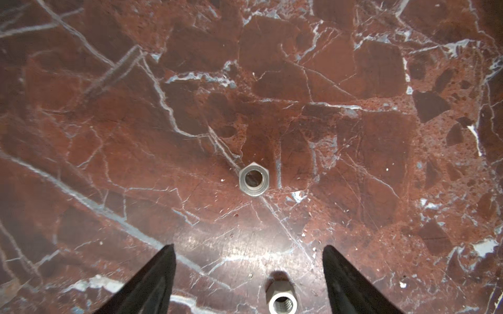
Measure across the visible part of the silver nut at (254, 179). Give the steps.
Actual size ≈ 2.5 cm
Edges: (254, 162), (254, 196)
Size in the image = 196 - 162 = 34 px
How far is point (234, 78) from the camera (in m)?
0.14
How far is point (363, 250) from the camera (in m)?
0.15
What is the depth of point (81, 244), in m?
0.15
